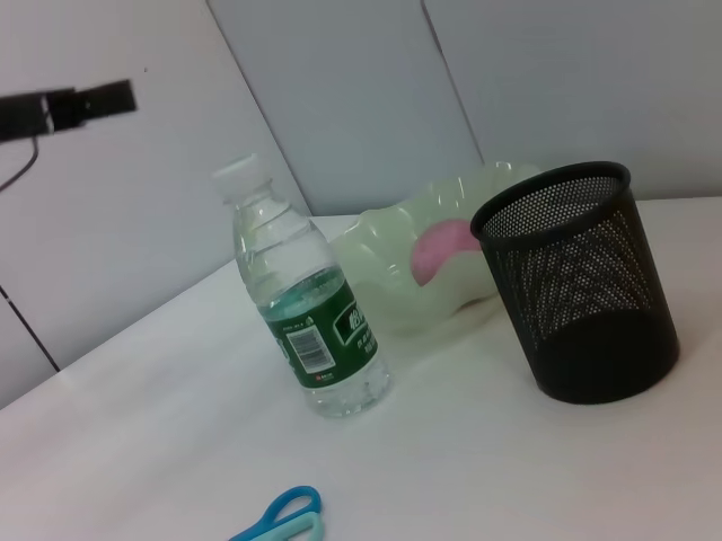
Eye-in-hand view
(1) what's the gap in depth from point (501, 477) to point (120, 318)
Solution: Around 55.5 centimeters
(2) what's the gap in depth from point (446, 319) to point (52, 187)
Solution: Around 31.5 centimeters
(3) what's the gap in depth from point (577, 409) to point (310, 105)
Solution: Around 50.6 centimeters
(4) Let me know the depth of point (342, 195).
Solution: Around 93.2 centimeters
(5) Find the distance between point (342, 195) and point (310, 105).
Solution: Around 13.0 centimeters
